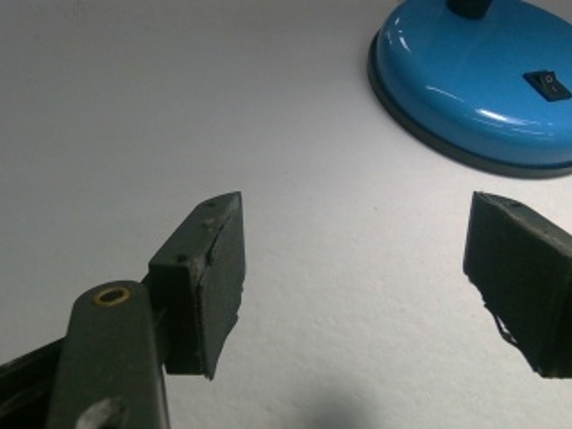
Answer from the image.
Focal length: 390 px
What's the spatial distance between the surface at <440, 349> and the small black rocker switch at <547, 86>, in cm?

Estimated: 14.3 cm.

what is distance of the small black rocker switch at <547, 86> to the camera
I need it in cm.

It's roughly 18.2 cm from the lens.

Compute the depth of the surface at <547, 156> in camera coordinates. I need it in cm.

I'd say 17.3 cm.

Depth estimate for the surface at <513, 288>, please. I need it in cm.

Estimated at 7.6 cm.

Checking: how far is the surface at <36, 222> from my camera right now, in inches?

The surface at <36, 222> sits about 6.1 in away.

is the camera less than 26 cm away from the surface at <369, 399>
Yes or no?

Yes.

